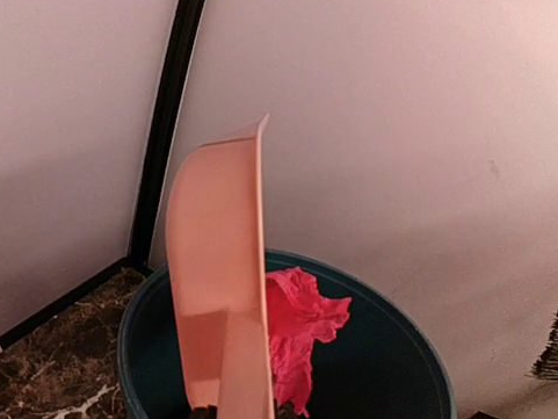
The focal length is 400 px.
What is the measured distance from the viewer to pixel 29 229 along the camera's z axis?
457 mm

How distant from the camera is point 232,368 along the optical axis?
9.7 cm

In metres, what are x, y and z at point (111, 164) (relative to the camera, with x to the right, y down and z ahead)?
(-0.258, -0.071, 0.578)

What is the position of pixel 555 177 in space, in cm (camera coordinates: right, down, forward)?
(38.6, -4.4, 46.4)

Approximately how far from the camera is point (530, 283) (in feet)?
1.70

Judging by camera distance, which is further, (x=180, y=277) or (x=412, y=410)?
(x=412, y=410)

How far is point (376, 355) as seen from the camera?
34.4 centimetres

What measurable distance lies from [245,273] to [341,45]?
1.558 ft

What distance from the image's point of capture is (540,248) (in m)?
0.50

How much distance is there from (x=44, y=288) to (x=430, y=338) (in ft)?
2.04

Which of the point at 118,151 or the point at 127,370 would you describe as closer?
the point at 127,370

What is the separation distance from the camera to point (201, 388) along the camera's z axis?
137 mm

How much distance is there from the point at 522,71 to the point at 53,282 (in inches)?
29.28

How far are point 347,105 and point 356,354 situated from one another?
33.6cm

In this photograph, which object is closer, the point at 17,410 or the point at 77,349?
the point at 17,410

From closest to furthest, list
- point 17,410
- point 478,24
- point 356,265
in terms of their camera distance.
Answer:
point 17,410
point 478,24
point 356,265

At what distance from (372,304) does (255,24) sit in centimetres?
42.4

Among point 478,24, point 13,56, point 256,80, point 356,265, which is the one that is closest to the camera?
point 13,56

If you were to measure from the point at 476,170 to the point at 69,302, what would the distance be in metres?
0.65

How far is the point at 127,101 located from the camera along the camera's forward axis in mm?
548

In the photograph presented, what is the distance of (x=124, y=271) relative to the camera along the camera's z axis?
668 millimetres

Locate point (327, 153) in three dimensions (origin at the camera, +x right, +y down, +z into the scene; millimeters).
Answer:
(71, -80, 574)

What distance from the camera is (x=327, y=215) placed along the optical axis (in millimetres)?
605
